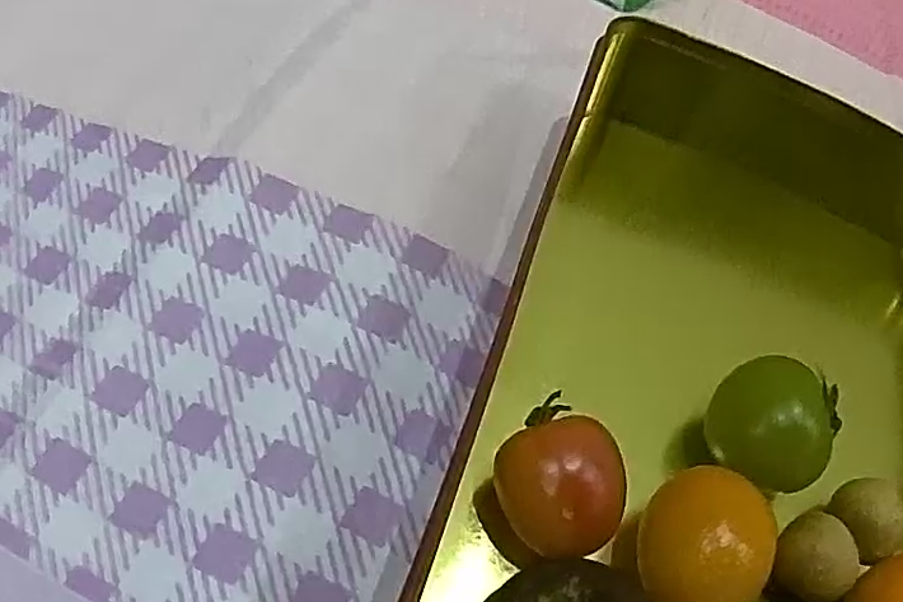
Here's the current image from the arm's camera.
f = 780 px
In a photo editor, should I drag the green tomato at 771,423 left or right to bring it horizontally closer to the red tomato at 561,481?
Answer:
left
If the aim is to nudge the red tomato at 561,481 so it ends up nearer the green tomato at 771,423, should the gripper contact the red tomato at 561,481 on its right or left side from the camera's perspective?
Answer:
left
